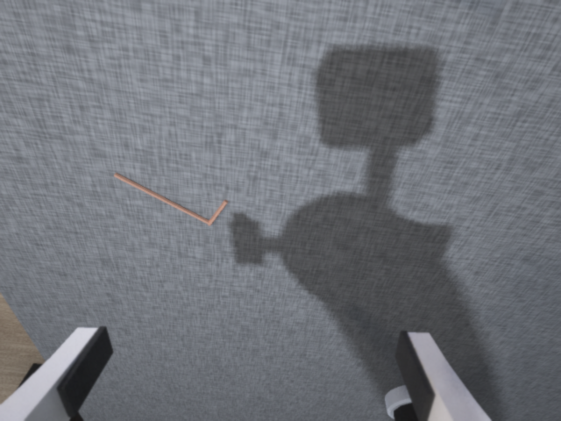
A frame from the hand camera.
Query: What's the depth of the hex key seen at <172, 203> in this frame? Reply in plain English.
Result: About 0.264 metres.
Query: What's the depth of pixel <161, 281> in this frame? Reply in plain English.
Result: About 0.331 metres.
Query: What's the depth of pixel <113, 19> in this frame? Reply in plain English.
Result: About 0.186 metres.
Query: What's the depth of pixel <168, 199> in this frame? Reply in plain English.
Result: About 0.265 metres.
Query: What's the depth of pixel <381, 89> in this frame? Reply in plain English.
Result: About 0.205 metres.
Query: What's the depth of pixel <85, 145> in this frame? Reply in plain English.
Result: About 0.237 metres.
Query: Give the depth of pixel <494, 403> relative to the camera. Reply in plain English.
Result: 0.477 metres from the camera.
Query: please estimate depth for pixel <101, 3>
Reply in plain English.
Result: The camera is 0.181 metres from pixel <101, 3>.
